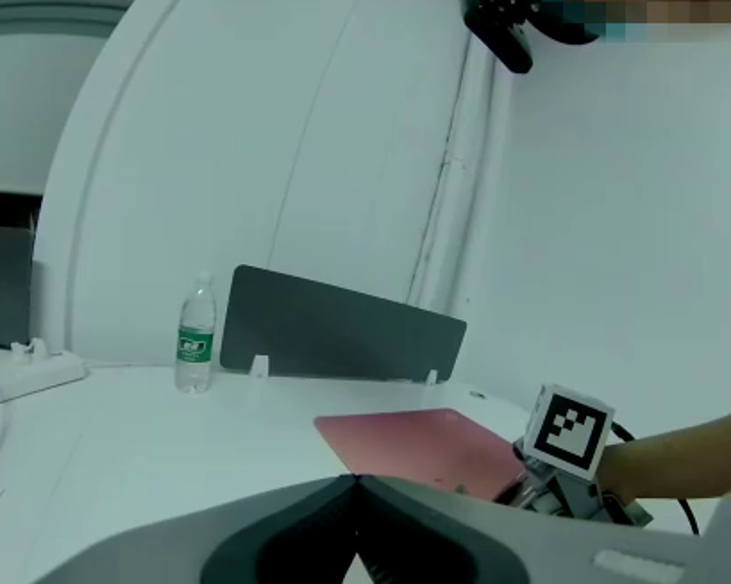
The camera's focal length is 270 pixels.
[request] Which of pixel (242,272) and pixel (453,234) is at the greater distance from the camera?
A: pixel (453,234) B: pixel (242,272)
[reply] A: pixel (453,234)
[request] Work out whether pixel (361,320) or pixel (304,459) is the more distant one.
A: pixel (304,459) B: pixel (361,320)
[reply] B: pixel (361,320)
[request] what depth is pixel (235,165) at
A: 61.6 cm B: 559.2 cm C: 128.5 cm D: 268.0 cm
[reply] A: 61.6 cm
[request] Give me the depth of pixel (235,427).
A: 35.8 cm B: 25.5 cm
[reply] A: 35.8 cm
